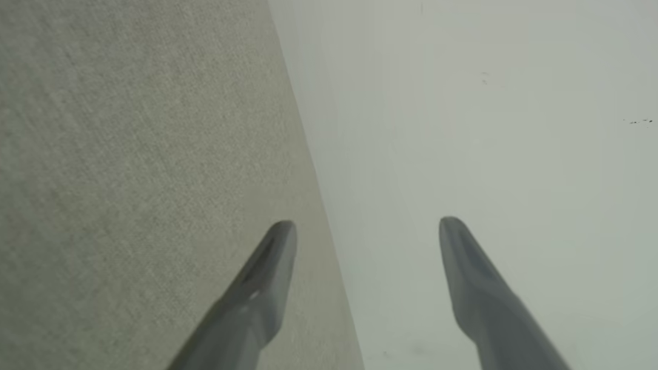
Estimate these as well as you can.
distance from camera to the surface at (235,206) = 25.2 centimeters.
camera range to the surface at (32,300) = 13.2 centimeters.
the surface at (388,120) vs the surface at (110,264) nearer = The surface at (110,264).
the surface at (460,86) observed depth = 55.5 centimeters.
